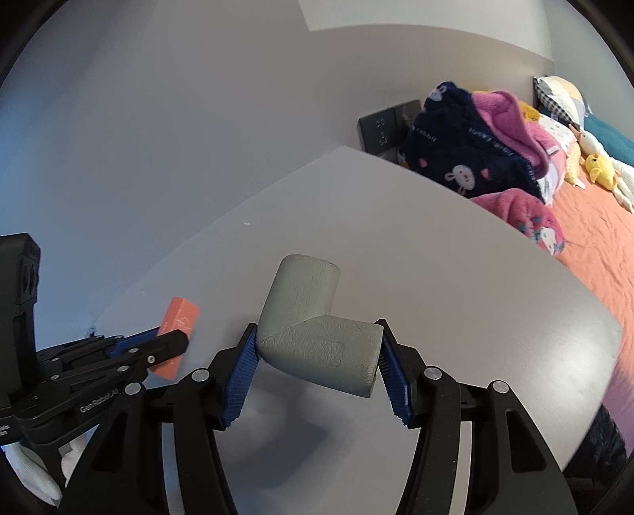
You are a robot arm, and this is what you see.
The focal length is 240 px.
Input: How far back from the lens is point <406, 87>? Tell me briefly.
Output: Depth: 36.5 centimeters.
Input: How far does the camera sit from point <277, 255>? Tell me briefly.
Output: 26.1 centimeters or so.
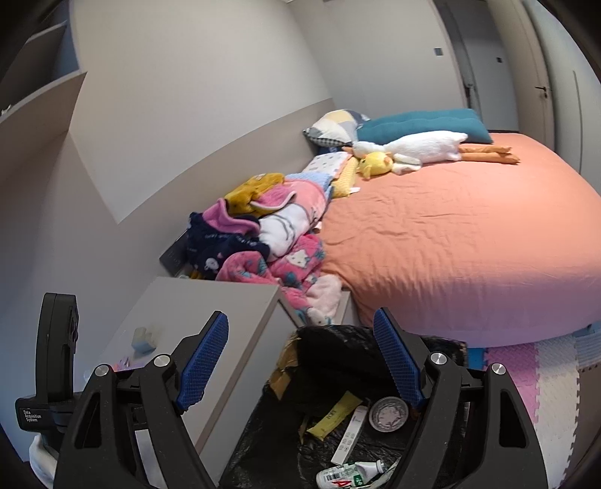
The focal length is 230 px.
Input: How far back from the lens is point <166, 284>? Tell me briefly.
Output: Depth: 56.9 centimeters.
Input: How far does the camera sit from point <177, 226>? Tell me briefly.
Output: 71.3 centimeters or so.
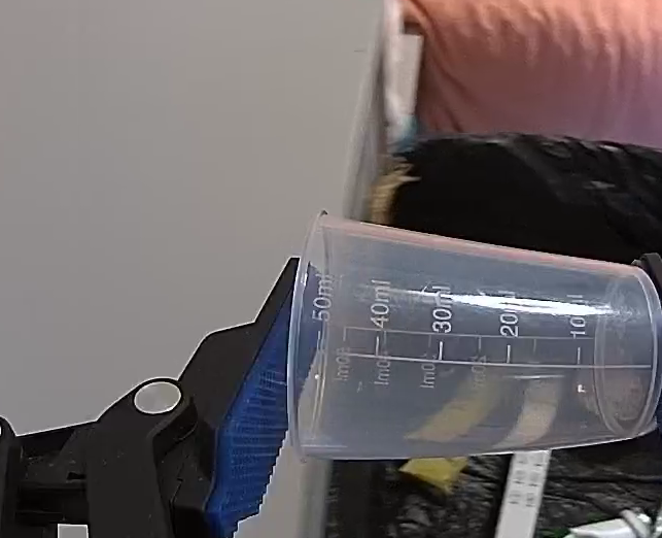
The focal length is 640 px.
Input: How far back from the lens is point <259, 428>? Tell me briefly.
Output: Depth: 9.0 centimeters.
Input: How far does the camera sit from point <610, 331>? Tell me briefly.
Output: 9.1 centimeters or so.
